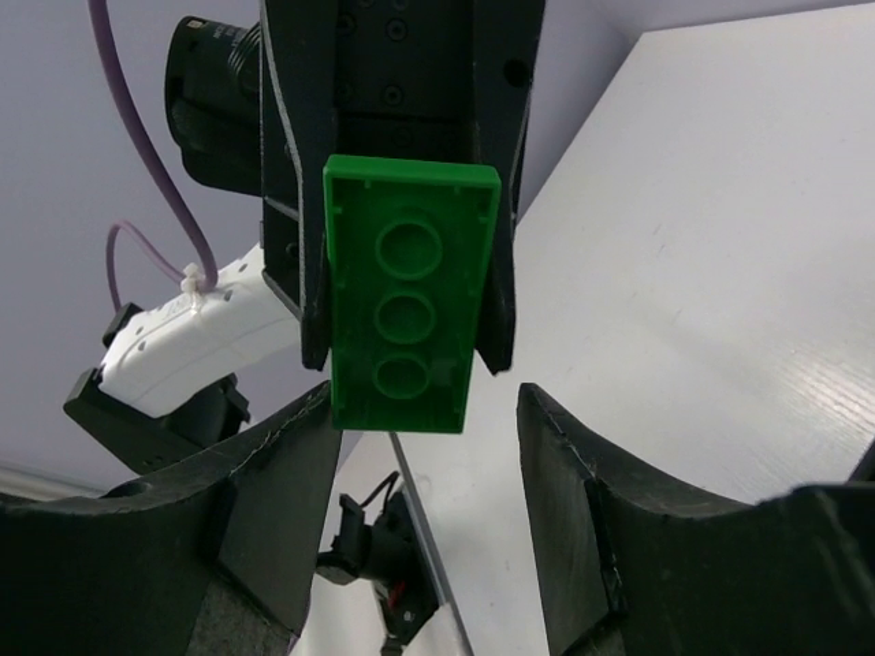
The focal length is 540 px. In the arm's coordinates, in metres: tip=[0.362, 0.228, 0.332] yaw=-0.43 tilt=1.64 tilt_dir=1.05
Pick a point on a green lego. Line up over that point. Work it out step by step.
Green lego: pixel (408, 315)
Going straight down, the gripper lands: right of the image
Error right in the image ≈ 0.033 m, ignoring height (the point only appears left of the landing spot because of the viewpoint)
Error up in the image ≈ -0.017 m
Image right, in the arm's axes = (cos(yaw), sin(yaw)) = (cos(-0.43), sin(-0.43)) = (0.909, -0.417)
Image up, in the arm's axes = (-sin(yaw), cos(yaw)) = (0.417, 0.909)
Move = error right × image right + error up × image up = 0.033 × (0.909, -0.417) + (-0.017) × (0.417, 0.909) = (0.023, -0.029) m
New position = tip + move = (0.362, 0.228) + (0.023, -0.029) = (0.385, 0.199) m
Length of the move = √(0.023² + (-0.029)²) = 0.037 m
Lined up to begin with (within 0.02 m)? 0.037 ≥ 0.02, so no
